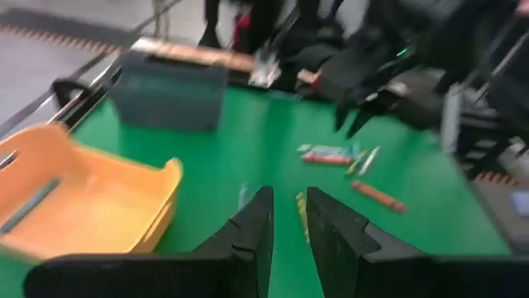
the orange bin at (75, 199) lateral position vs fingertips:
26.1 centimeters to the left
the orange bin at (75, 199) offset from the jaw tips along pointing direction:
20.7 centimeters
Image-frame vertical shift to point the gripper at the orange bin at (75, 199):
down
